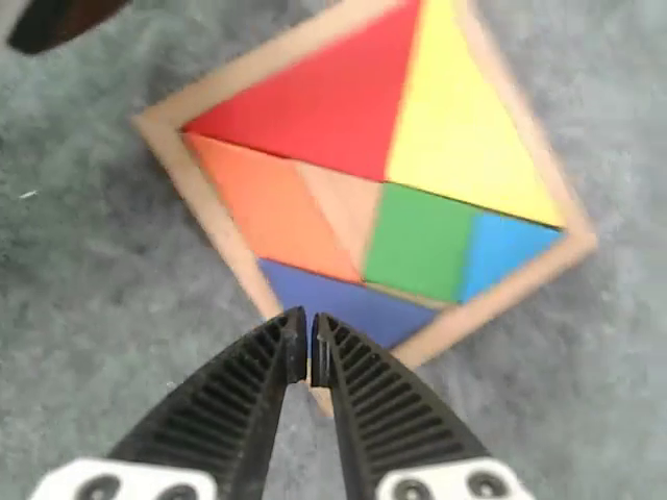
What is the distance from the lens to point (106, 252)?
166mm

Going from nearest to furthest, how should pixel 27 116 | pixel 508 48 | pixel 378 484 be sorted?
1. pixel 378 484
2. pixel 27 116
3. pixel 508 48

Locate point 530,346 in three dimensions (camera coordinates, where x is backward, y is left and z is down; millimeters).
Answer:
(-190, -81, 41)

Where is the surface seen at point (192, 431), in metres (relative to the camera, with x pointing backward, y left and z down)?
(-0.085, 0.024, 0.033)

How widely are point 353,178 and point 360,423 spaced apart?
0.10 meters

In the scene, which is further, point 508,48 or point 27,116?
point 508,48

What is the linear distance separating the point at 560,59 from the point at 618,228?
71mm

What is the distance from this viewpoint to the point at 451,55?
0.572 ft

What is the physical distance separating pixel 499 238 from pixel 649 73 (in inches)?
3.75

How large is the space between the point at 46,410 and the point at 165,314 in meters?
0.05

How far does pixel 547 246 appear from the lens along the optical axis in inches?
7.00

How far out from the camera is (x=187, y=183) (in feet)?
0.54

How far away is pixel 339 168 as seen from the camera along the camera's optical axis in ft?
0.56

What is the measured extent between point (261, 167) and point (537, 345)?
0.13m

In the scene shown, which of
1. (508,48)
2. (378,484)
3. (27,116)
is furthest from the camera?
(508,48)

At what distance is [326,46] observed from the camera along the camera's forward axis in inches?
6.64

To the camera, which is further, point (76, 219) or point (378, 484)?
point (76, 219)

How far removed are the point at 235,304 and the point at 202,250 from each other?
2.3cm

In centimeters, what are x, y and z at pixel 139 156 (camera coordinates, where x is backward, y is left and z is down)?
(-16.5, 6.6, -3.0)

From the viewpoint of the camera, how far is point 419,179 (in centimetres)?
17.4

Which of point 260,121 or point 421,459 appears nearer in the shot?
point 421,459

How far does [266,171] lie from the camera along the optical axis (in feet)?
0.55

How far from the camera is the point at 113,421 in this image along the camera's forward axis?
168 millimetres
